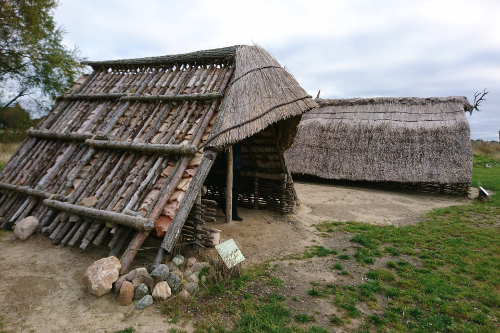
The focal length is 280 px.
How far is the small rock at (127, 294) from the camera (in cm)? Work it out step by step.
Edge pixels: (129, 281), (123, 305)
True size: about 26.8 cm
Apparent size = sqrt((129 - 123)^2 + (305 - 281)^2) = 25 px
Depth = focal length * true size / apparent size = 280 * 26.8 / 25 = 300.2 cm
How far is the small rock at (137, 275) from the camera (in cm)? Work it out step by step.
Edge pixels: (125, 277), (147, 270)
True size: about 25.9 cm
Apparent size = sqrt((147 - 125)^2 + (277 - 270)^2) = 23 px
Depth = focal length * true size / apparent size = 280 * 25.9 / 23 = 315.3 cm
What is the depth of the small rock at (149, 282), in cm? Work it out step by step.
Edge pixels: (142, 275), (153, 288)
True size: about 19.0 cm
Apparent size = sqrt((153 - 142)^2 + (288 - 275)^2) = 17 px
Depth = focal length * true size / apparent size = 280 * 19.0 / 17 = 312.9 cm
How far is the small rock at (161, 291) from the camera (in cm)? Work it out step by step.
Edge pixels: (151, 291), (171, 291)
True size: about 21.7 cm
Apparent size = 171 - 151 = 20 px
Depth = focal length * true size / apparent size = 280 * 21.7 / 20 = 303.8 cm
